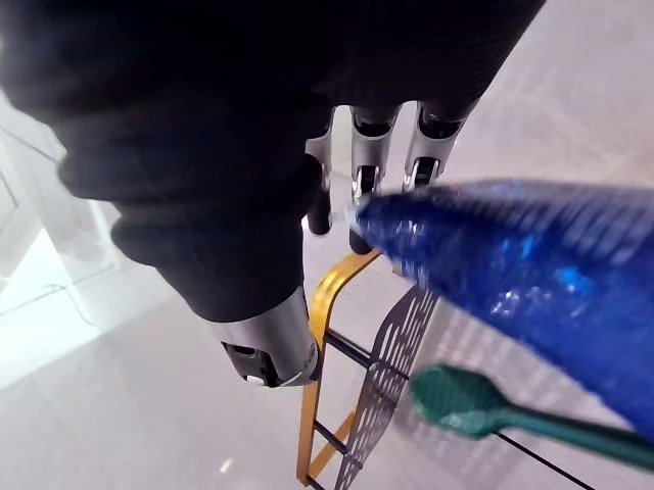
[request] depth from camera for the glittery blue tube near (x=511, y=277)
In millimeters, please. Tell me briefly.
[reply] I'd say 63 millimeters.
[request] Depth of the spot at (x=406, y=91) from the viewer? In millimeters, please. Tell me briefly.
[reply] That's 65 millimeters.
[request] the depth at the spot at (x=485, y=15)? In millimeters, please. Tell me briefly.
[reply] Roughly 49 millimeters.
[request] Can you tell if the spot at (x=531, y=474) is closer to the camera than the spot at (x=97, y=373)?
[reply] yes
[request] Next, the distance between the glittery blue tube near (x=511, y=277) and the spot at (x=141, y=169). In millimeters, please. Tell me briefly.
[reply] I'd say 71 millimeters.
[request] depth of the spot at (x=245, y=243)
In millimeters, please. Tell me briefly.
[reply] Roughly 62 millimeters.
